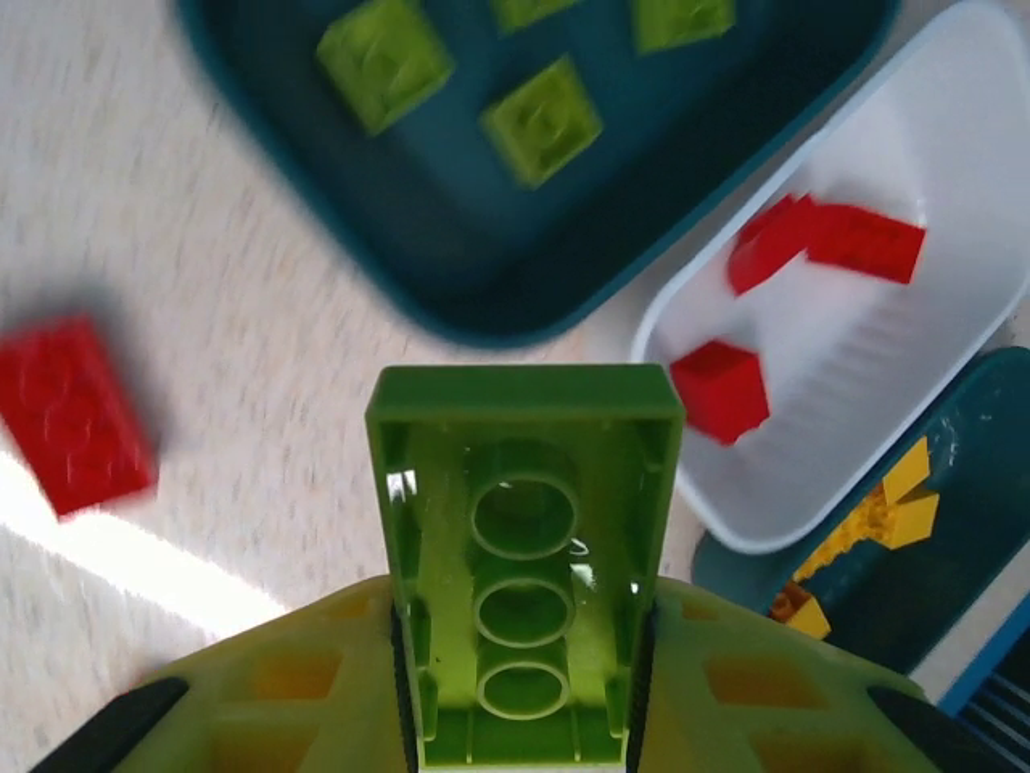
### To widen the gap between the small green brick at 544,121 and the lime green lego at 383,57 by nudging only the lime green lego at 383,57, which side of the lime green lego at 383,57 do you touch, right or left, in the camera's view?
Right.

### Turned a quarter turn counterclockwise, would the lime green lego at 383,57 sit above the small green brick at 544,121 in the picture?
No.

